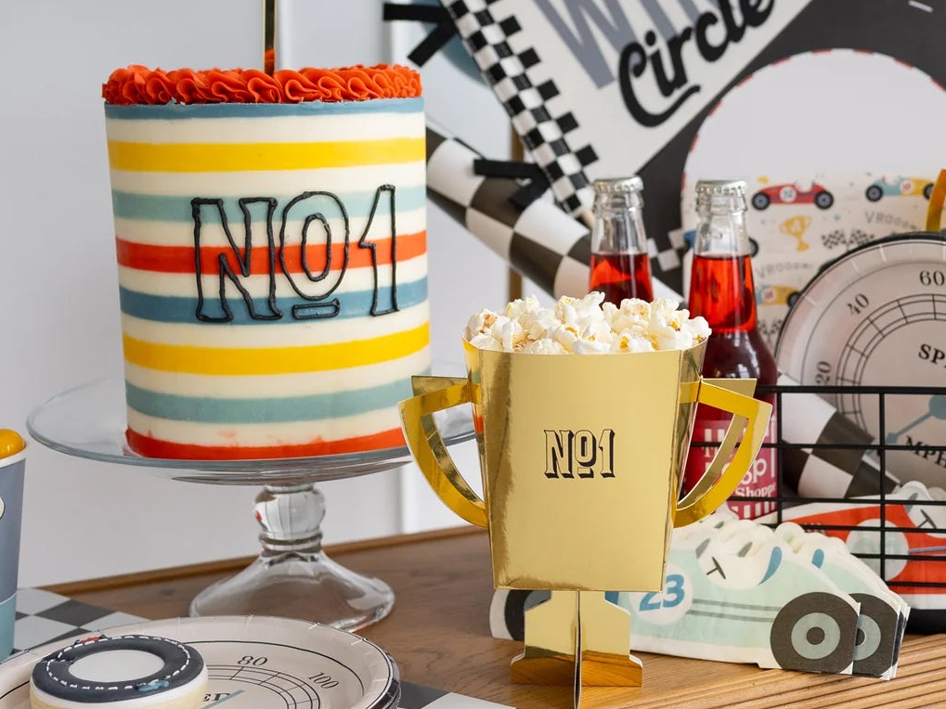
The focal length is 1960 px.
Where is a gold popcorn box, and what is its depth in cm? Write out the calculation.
Location: (581, 458)
Edge pixels: (414, 458), (755, 455)
Size in the image = sqrt((755 - 414)**2 + (458 - 455)**2) = 341 px
Real size ~ 16.6 cm
Depth = focal length * real size / size in the image = 1960 * 16.6 / 341 = 95.4 cm
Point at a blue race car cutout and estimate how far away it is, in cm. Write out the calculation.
Location: (755, 603)
Edge pixels: (498, 590), (905, 611)
Size in the image = sqrt((905 - 498)**2 + (611 - 590)**2) = 408 px
Real size ~ 21.5 cm
Depth = focal length * real size / size in the image = 1960 * 21.5 / 408 = 103.3 cm
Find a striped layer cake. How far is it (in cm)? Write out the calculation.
Location: (268, 264)
Edge pixels: (262, 455), (278, 74)
Size in the image = sqrt((278 - 262)**2 + (455 - 74)**2) = 381 px
Real size ~ 19.9 cm
Depth = focal length * real size / size in the image = 1960 * 19.9 / 381 = 102.4 cm
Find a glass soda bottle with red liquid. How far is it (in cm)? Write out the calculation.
Location: (732, 340)
Edge pixels: (715, 183), (748, 517)
Size in the image = sqrt((748 - 715)**2 + (517 - 183)**2) = 336 px
Real size ~ 18.5 cm
Depth = focal length * real size / size in the image = 1960 * 18.5 / 336 = 107.9 cm
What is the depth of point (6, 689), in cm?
92.2
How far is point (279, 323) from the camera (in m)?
1.019
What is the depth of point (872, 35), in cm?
133.0
